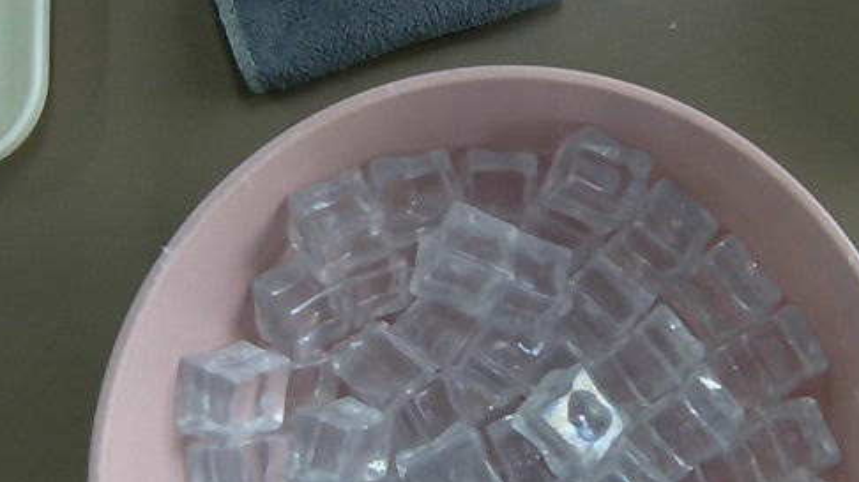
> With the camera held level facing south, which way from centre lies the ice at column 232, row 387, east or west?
east
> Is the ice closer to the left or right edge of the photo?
left
